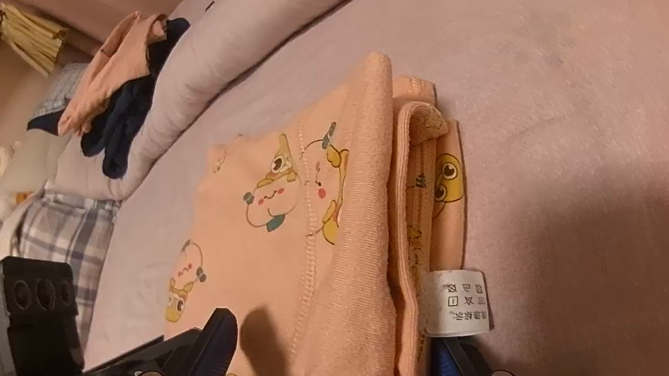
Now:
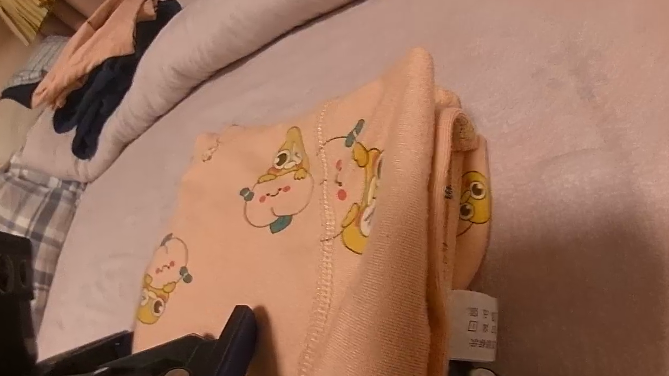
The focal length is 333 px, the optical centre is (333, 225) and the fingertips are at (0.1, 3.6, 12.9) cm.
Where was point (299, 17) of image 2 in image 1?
[294, 23]
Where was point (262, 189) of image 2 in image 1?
[260, 193]
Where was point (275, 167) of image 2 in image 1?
[272, 172]
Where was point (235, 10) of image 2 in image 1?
[233, 26]
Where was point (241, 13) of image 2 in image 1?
[239, 28]
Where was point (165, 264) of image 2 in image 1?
[184, 267]
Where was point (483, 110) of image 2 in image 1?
[453, 93]
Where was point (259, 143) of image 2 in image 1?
[257, 151]
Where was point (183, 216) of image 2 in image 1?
[198, 223]
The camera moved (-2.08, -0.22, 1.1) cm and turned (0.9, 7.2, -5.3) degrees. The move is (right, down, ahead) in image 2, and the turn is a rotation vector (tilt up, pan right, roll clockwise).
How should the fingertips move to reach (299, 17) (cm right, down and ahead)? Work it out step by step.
Match in image 1: (294, 23)
Lens distortion: too large to triangulate
Estimated depth ≈ 23.0 cm
Right of the camera ≈ -2.8 cm
Down from the camera ≈ -16.9 cm
From the fingertips = (right, down, depth) − fingertips = (-2.8, -16.9, 23.0) − (0.1, 3.6, 12.9) = (-2.9, -20.5, 10.1) cm
If I closed now, would that point be between the fingertips? no
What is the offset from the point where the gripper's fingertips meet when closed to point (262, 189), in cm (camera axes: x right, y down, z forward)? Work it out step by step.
Match in image 1: (260, 193)
Lens distortion: small
With the camera's turn undone = (260, 193) rotated by (-0.9, -7.2, 5.3) degrees = (218, 188)
Disparity in x = 218 − 262 = -44 px
Pixels from centre = 218 − 333 = -115 px
Depth = (focal length × move right − pixels from centre × move ahead) / disparity = (333 × (-2.08) − (-115) × 1.1) / (-44) = (-692.64 − (-126.5)) / (-44) = -566.14 / (-44) = 12.9 cm
Right of the camera = (x − centre x) × depth / focal length = (262 − 333) × 12.9 / 333 = -2.8 cm
Down from the camera = (y − centre y) × depth / focal length = (189 − 225) × 12.9 / 333 = -1.4 cm
From the fingertips = (right, down, depth) − fingertips = (-2.8, -1.4, 12.9) − (0.1, 3.6, 12.9) = (-2.9, -5.0, 0.0) cm
If I closed now, would that point be between the fingertips? no
